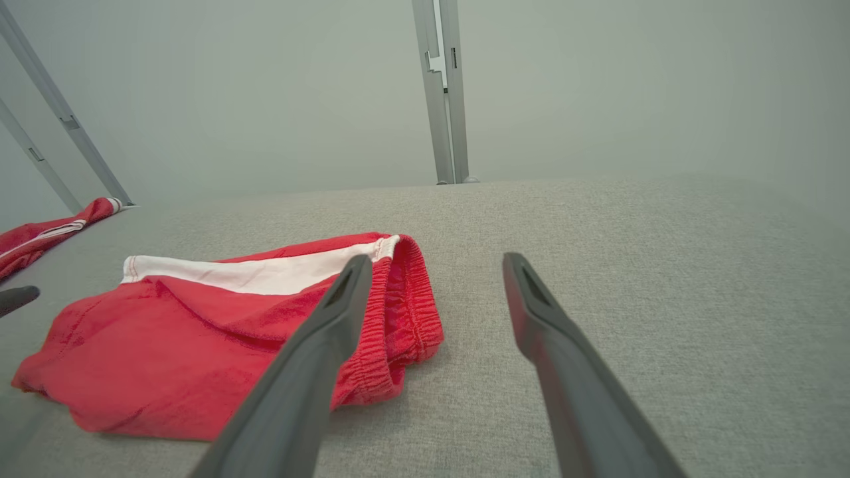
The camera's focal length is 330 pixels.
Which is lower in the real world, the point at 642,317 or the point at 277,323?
It's the point at 642,317.

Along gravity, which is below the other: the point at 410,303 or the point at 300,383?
It's the point at 410,303.

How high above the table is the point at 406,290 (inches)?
It's 1.6 in up.

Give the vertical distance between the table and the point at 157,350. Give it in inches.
Its height is 0.8 in.

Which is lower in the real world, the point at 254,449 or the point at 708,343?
The point at 708,343 is lower.

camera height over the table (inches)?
The camera is at 7.4 in.

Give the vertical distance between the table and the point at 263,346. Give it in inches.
It's 0.6 in up.

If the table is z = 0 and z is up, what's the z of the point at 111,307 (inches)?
Its height is 0.9 in.

